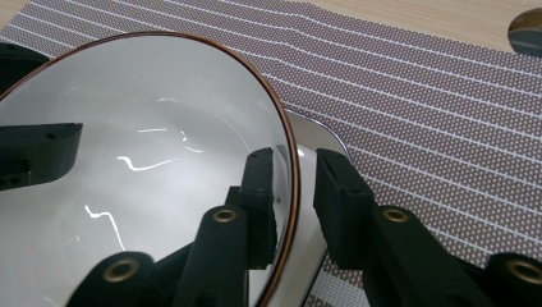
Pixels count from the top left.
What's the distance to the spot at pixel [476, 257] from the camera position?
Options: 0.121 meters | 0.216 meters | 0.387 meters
0.121 meters
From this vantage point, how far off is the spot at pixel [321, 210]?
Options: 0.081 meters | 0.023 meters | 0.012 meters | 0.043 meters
0.081 meters
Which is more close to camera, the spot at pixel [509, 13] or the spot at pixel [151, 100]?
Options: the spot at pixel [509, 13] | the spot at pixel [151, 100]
the spot at pixel [151, 100]
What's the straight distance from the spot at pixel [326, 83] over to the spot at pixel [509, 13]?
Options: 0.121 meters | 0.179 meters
0.121 meters
